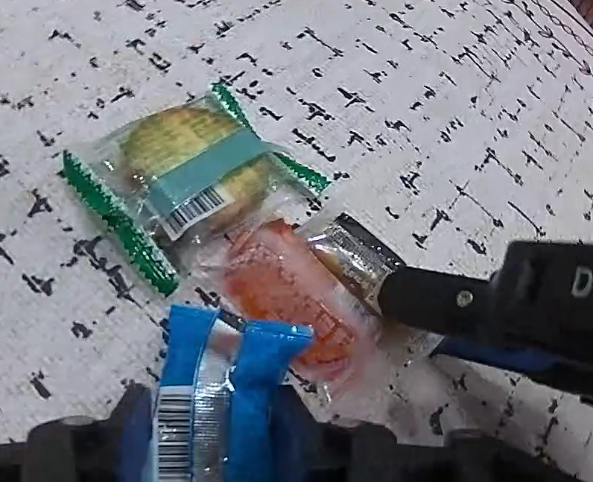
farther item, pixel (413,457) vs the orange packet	the orange packet
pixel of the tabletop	(367,16)
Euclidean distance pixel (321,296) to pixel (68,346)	8.2 cm
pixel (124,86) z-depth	21.6 cm
